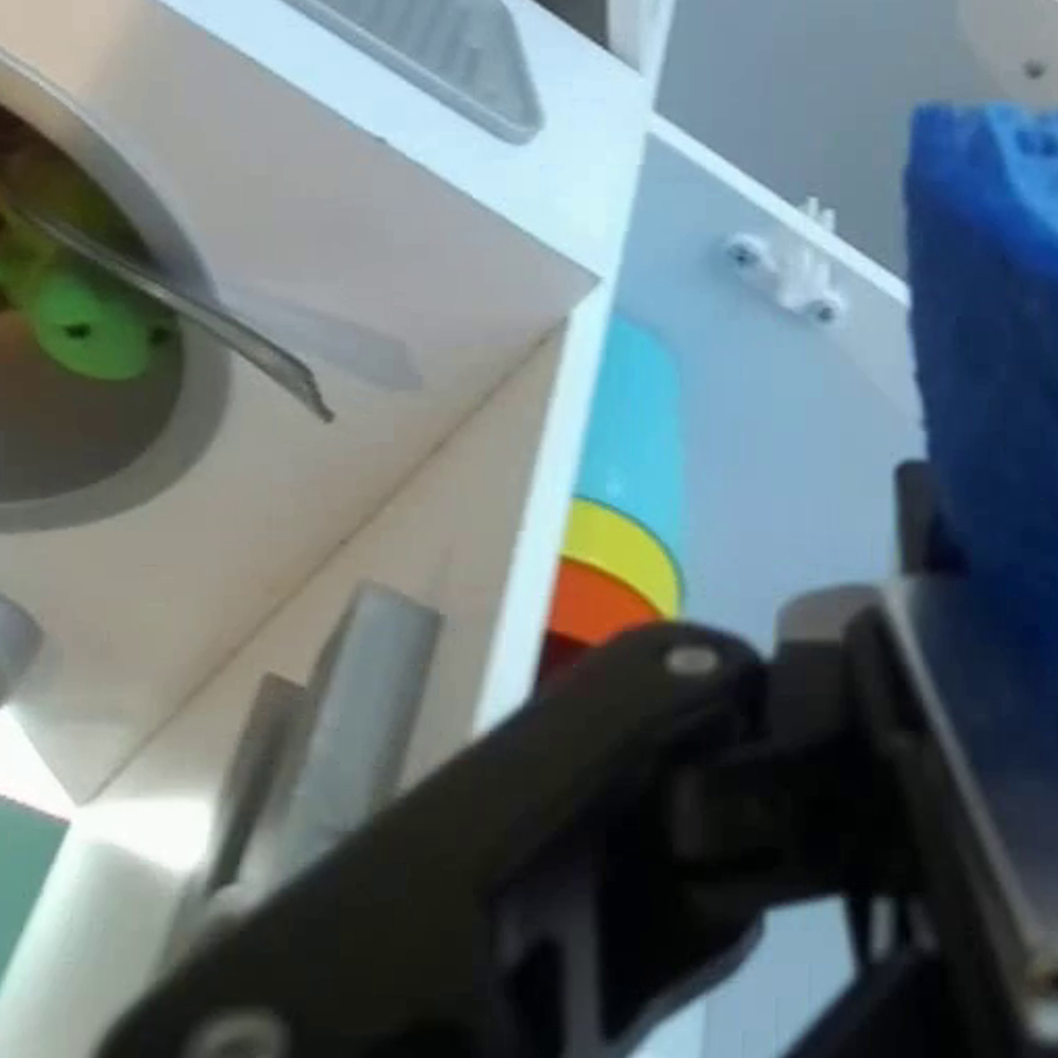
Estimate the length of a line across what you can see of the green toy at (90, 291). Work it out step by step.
True span ≈ 4.9 cm
Endpoints: (5, 195), (154, 363)
Span in the image = √((154 - 5)² + (363 - 195)²) = 225 px
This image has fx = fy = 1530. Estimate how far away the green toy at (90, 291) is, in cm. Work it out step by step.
Depth = focal length × true span / span in the image = 1530 × 4.9 / 225 = 33.3 cm
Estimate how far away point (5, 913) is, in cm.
153.6
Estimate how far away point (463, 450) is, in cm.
35.2
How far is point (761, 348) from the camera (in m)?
0.455
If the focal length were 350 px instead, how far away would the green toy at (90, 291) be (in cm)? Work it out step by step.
Depth = focal length × true span / span in the image = 350 × 4.9 / 225 = 7.6 cm
